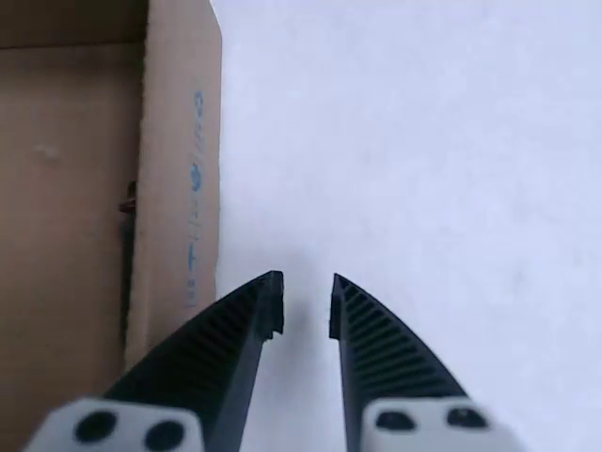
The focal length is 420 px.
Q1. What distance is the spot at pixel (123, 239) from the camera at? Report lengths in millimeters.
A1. 179

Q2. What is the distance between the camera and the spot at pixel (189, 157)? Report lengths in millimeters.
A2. 138

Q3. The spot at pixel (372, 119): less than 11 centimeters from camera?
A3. no

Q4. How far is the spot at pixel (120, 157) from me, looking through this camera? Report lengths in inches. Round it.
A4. 7

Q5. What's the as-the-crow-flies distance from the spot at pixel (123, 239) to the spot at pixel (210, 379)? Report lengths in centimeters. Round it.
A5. 11

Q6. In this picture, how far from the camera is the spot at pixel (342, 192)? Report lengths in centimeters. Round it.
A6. 18

